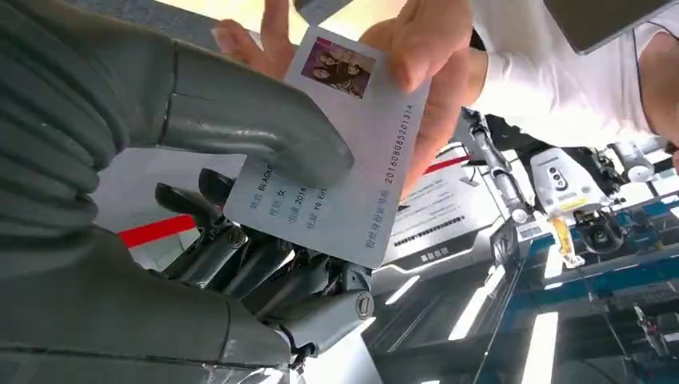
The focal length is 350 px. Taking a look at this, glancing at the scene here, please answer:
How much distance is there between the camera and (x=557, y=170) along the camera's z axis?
1618 mm

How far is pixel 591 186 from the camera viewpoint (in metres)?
1.531

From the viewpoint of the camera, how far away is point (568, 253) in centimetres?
163.3

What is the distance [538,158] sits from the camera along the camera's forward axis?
1.676 m

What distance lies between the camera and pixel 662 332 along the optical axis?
57.14 inches

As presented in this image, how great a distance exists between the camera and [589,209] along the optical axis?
155.0cm

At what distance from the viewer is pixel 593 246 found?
160.0 centimetres

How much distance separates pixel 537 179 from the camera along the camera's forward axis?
1671 millimetres

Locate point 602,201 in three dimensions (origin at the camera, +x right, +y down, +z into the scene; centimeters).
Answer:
(114.9, 2.9, 150.3)
